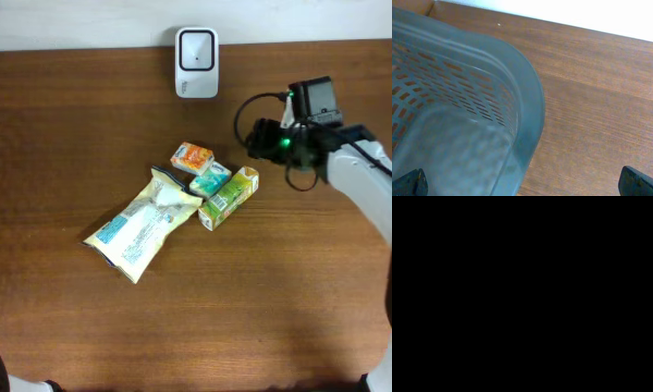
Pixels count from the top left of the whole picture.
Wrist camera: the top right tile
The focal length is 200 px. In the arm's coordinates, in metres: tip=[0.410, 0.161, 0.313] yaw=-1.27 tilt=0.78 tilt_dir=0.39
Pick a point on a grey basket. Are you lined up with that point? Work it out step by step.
Grey basket: pixel (421, 91)
Going straight down, the gripper lands at: (537, 175)
Error right in the picture ≈ -0.219 m
Error up in the picture ≈ 0.152 m
Picture right, in the arm's axes = (cos(yaw), sin(yaw)) = (cos(-1.27), sin(-1.27)) = (0.296, -0.955)
Picture up, in the arm's axes = (-sin(yaw), cos(yaw)) = (0.955, 0.296)
Move = error right * picture right + error up * picture up = -0.219 * (0.296, -0.955) + 0.152 * (0.955, 0.296) = (0.080, 0.254) m
New position = tip + move = (0.410, 0.161) + (0.080, 0.254) = (0.490, 0.415) m
Distance to move = sqrt(0.080^2 + 0.254^2) = 0.266 m
Lined up (within 0.02 m)? 0.266 >= 0.02, so no
